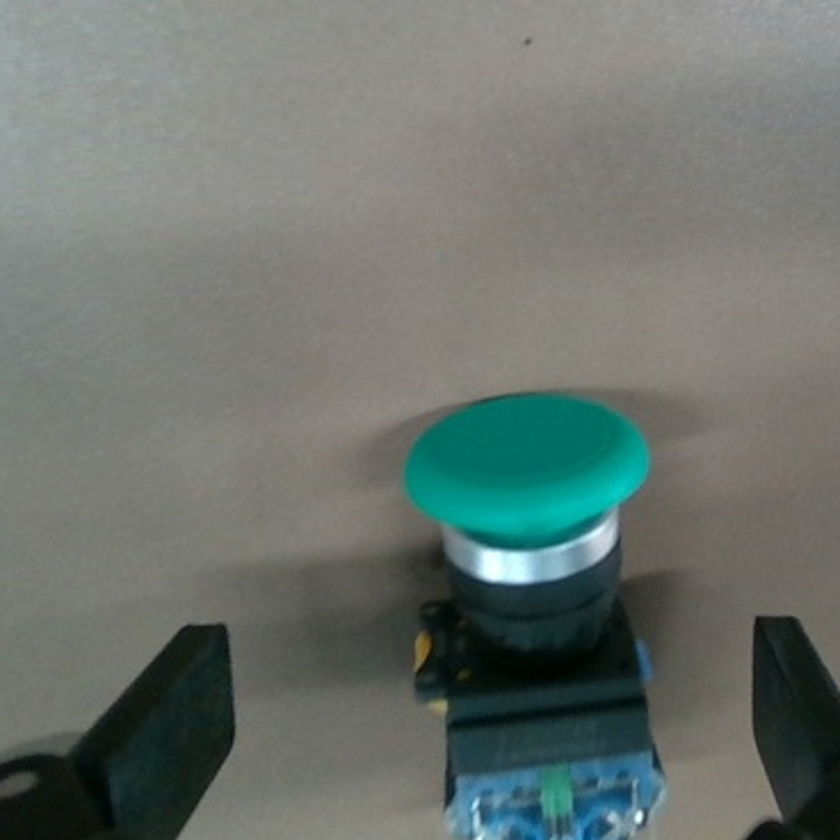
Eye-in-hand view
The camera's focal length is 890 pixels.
Question: Does pointing the jaws straight at the green cap at (526, 475) require an upward or a downward shift in the gripper camera image?
1: down
2: up
Answer: 2

Question: How far off is the green cap at (526, 475) from whoever took this picture?
1: 61 centimetres
2: 14 centimetres
3: 37 centimetres
4: 22 centimetres
Answer: 2

